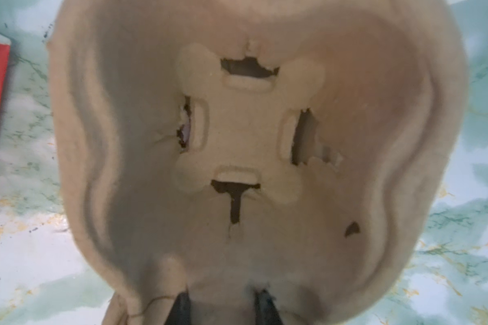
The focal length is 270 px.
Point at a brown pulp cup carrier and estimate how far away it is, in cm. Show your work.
Position in the image: (243, 15)
Endpoints: (59, 162), (447, 160)
Size in the image = sqrt((447 - 59)**2 + (162 - 160)**2) = 388 px
Actual size ~ 10.3 cm
Distance from the camera = focal length * actual size / size in the image = 270 * 10.3 / 388 = 7.2 cm
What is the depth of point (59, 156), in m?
0.075
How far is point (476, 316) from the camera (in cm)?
19.0
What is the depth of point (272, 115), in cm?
11.9
